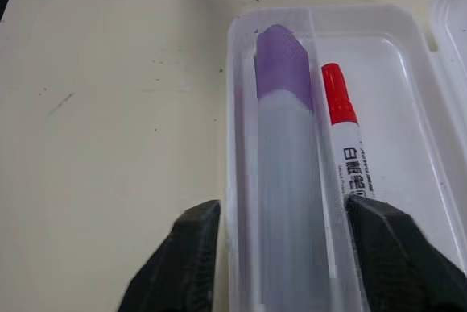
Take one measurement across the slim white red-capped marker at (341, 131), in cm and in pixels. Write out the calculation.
Actual span ≈ 1.2 cm
Edge pixels: (330, 134), (359, 127)
Apparent span = √((359 - 330)² + (134 - 127)²) = 30 px
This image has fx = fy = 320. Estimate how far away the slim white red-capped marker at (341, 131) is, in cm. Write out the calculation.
Distance = focal length × actual span / apparent span = 320 × 1.2 / 30 = 12.8 cm
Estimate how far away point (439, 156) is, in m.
0.13
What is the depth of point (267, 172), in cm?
11.1
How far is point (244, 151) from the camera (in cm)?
13.4
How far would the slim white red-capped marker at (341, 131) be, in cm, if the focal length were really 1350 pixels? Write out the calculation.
Distance = focal length × actual span / apparent span = 1350 × 1.2 / 30 = 54.0 cm
